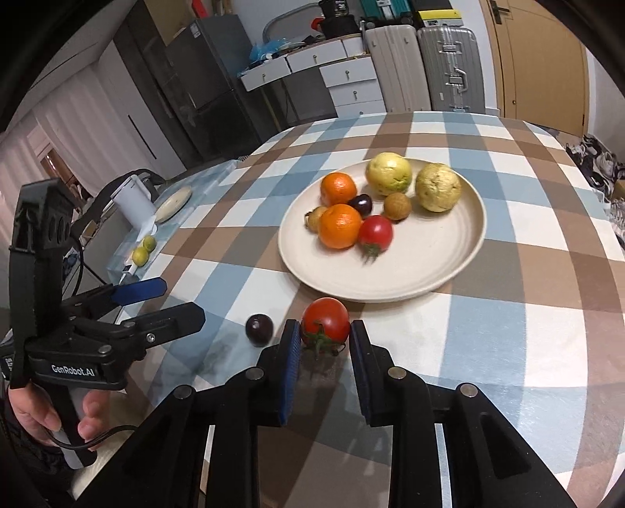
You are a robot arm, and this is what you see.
the tomato at pixel x=325, y=322 depth estimate:
4.5 inches.
the spot at pixel x=284, y=378 observed depth:
3.1 inches.
depth diff the plate at pixel x=429, y=273 - the spot at pixel x=352, y=424:
1.9 inches.
Distance (the tomato at pixel x=325, y=322, the plate at pixel x=429, y=273):
4.3 inches.
sensor-to-spot at pixel x=396, y=206 distance:
8.3 inches.
est. distance the spot at pixel x=516, y=347 to the spot at pixel x=265, y=125:
86.6 inches.
